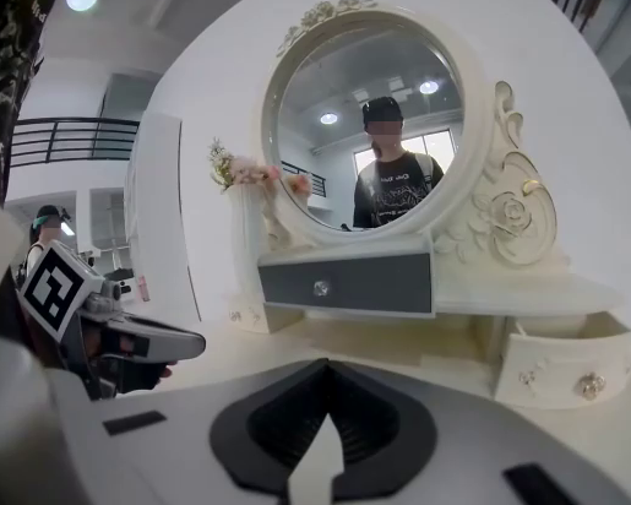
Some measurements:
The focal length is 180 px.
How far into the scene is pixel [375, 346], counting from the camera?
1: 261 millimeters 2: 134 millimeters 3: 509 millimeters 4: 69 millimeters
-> 1
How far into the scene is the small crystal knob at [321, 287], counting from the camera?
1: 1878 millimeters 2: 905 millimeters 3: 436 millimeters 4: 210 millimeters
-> 4
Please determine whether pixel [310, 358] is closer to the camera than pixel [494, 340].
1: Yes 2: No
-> 2
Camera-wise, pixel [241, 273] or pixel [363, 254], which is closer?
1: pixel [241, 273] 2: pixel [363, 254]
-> 2
